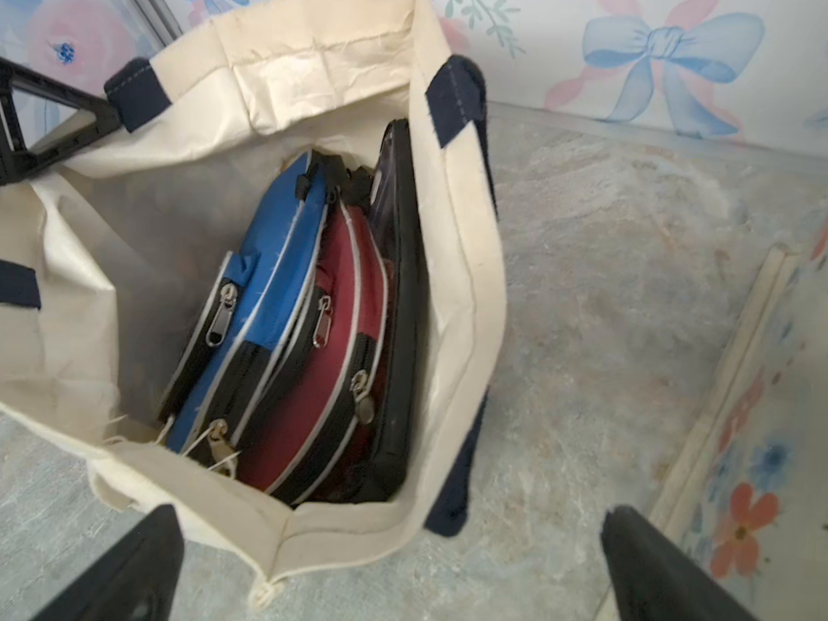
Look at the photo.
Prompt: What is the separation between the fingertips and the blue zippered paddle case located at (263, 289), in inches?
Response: Looks like 8.8in.

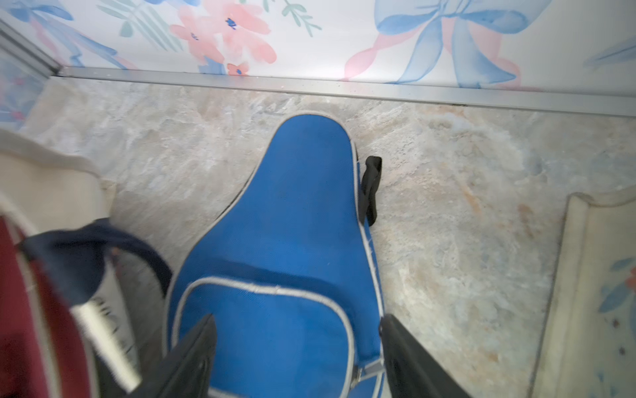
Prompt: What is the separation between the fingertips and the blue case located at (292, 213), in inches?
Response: Looks like 3.9in.

